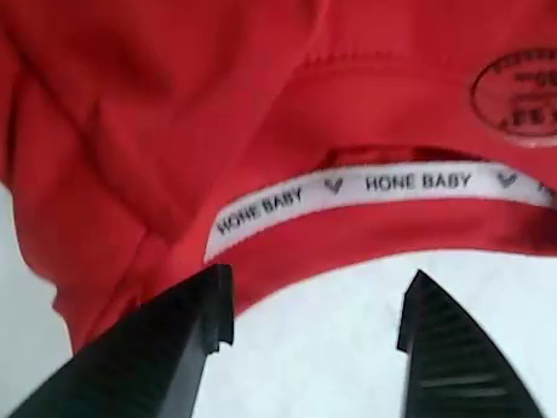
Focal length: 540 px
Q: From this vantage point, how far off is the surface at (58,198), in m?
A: roughly 0.148 m
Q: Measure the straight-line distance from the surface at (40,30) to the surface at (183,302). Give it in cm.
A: roughly 8.1 cm
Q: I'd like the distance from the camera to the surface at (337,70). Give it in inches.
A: roughly 5.7 in
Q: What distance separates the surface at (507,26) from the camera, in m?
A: roughly 0.150 m
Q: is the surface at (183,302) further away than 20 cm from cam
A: no
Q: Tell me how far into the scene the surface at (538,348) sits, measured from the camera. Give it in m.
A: roughly 0.177 m
